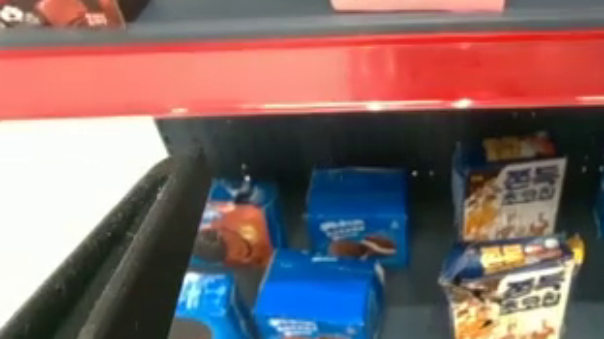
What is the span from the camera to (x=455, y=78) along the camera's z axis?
32.9 centimetres

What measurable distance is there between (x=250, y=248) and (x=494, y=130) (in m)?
0.29

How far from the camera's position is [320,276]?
61.3 cm

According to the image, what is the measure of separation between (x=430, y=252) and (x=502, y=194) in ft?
0.42

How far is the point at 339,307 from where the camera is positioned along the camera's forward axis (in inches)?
23.12

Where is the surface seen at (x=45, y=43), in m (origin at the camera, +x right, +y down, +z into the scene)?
(-0.130, -0.064, 0.360)

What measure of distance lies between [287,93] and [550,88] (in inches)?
5.46

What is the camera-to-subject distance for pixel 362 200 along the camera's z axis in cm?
67.0

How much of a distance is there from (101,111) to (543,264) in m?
0.34

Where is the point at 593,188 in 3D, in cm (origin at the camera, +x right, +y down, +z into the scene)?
(34.4, 2.2, 71.6)

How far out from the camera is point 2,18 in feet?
1.21

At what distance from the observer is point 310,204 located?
67.6cm

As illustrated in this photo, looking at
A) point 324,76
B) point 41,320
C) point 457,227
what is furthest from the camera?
point 457,227

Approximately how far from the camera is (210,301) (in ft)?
1.97

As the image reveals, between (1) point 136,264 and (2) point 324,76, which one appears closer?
(1) point 136,264

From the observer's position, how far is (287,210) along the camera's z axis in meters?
0.76

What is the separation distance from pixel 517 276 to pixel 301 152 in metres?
0.34

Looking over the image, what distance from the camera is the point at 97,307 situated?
0.304 ft

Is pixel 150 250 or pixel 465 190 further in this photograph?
pixel 465 190

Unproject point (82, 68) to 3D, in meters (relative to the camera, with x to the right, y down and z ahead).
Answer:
(-0.112, -0.052, 0.359)

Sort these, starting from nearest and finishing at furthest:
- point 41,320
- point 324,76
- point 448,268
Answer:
point 41,320 < point 324,76 < point 448,268

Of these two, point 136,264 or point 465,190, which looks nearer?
point 136,264

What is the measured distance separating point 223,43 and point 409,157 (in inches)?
17.64
